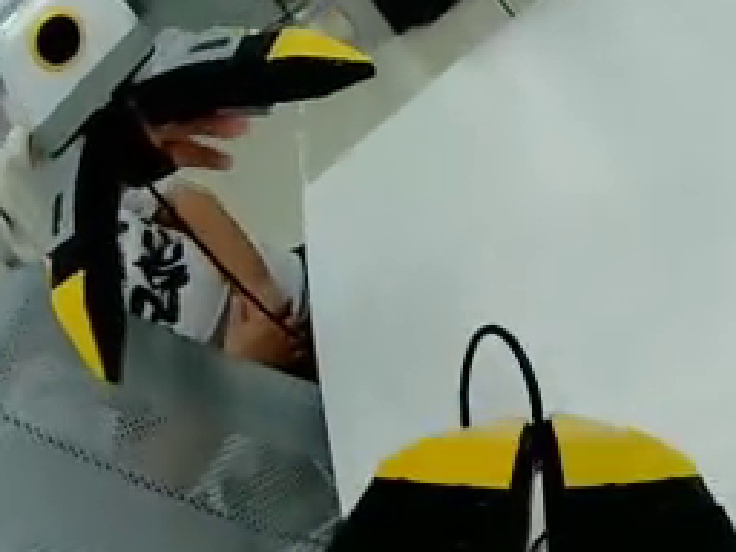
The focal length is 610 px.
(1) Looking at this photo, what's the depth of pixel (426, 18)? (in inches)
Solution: 142.0 inches
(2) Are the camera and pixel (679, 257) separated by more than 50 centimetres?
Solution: no
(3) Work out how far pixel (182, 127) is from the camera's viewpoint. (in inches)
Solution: 12.3 inches
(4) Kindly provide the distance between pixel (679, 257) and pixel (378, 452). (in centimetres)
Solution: 16.5 centimetres
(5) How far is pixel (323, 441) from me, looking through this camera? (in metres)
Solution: 0.344 metres
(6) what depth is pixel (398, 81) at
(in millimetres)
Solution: 3040 millimetres
